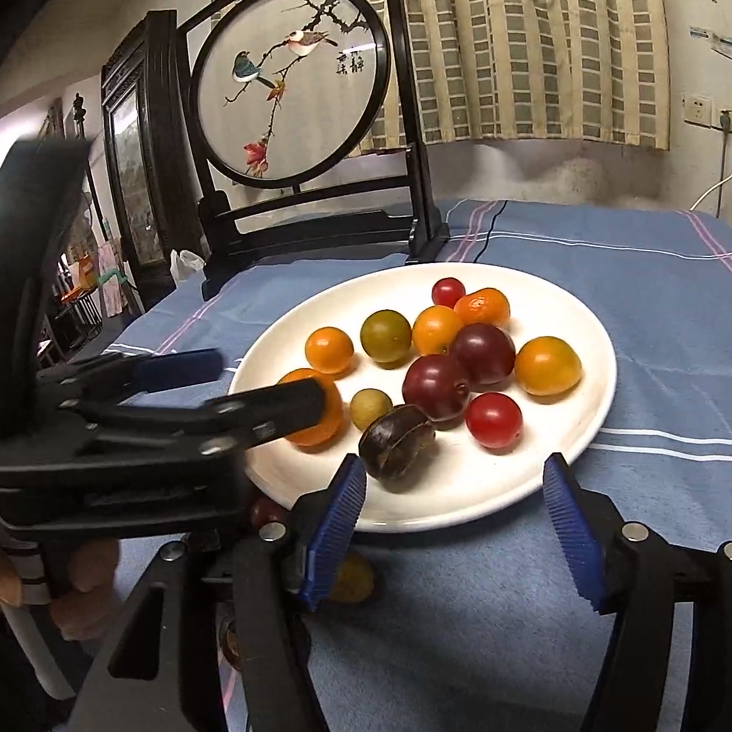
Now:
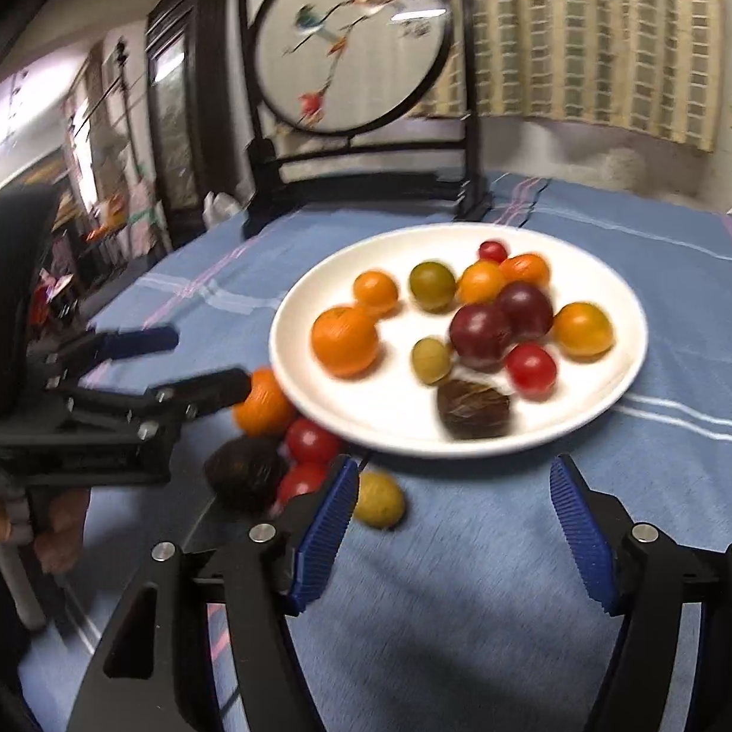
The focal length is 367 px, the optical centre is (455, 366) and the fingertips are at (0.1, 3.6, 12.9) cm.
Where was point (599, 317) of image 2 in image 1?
[563, 352]
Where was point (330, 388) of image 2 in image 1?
[292, 462]
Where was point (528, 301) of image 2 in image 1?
[485, 344]
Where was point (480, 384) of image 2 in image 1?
[440, 444]
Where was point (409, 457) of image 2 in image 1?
[374, 533]
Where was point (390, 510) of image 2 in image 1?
[360, 588]
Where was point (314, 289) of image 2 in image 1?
[270, 352]
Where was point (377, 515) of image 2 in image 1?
[346, 595]
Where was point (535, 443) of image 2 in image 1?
[506, 502]
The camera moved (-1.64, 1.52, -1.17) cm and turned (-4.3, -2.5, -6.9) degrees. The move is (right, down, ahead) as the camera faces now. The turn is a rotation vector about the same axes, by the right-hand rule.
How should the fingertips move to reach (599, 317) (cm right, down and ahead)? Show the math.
Match in image 1: (563, 352)
Lens distortion: too large to triangulate
Estimated depth ≈ 21.2 cm
Right of the camera ≈ 8.8 cm
Down from the camera ≈ -3.0 cm
Offset = (right, down, depth) - fingertips = (8.8, -3.0, 21.2) - (0.1, 3.6, 12.9) = (8.7, -6.6, 8.3) cm
Between the fingers? no
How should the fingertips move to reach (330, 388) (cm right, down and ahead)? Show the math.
Match in image 1: (292, 462)
Lens distortion: too large to triangulate
Estimated depth ≈ 21.5 cm
Right of the camera ≈ -7.7 cm
Down from the camera ≈ 1.3 cm
Offset = (right, down, depth) - fingertips = (-7.7, 1.3, 21.5) - (0.1, 3.6, 12.9) = (-7.8, -2.3, 8.6) cm
Between the fingers? no
